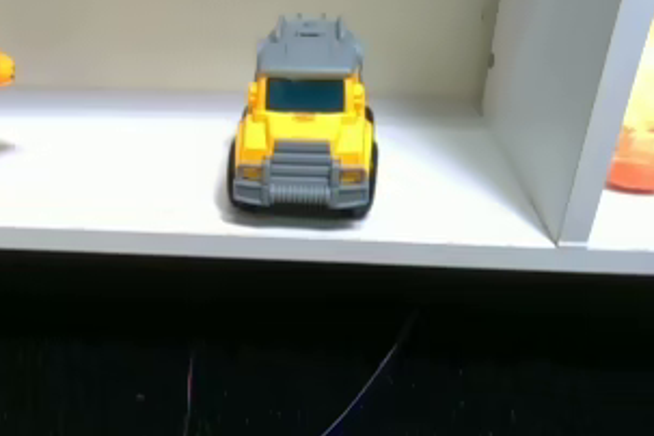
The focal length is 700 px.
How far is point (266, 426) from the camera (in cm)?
33.4
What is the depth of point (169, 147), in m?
0.384
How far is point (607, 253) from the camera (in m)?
0.293
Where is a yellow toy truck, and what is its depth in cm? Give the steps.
Position in the image: (303, 156)
Edges: (299, 208), (313, 21)
Size in pixels = √((313 − 299)² + (208 − 21)²) = 188 px
Real size ≈ 7.9 cm
Distance from the camera = focal length × real size ÷ size in pixels = 700 × 7.9 ÷ 188 = 29.4 cm
